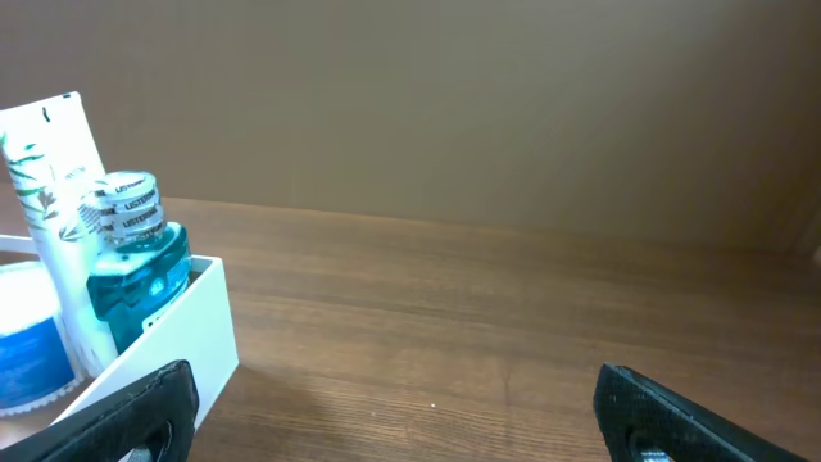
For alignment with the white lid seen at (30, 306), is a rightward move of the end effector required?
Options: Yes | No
No

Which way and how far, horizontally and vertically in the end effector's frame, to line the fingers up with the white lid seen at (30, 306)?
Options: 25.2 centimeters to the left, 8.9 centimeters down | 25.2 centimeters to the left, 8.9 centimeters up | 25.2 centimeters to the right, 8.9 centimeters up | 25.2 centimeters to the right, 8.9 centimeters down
25.2 centimeters to the left, 8.9 centimeters down

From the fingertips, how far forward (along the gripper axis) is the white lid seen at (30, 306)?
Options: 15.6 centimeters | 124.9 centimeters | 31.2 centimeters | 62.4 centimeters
15.6 centimeters

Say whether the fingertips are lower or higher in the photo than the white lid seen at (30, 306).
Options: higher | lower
lower

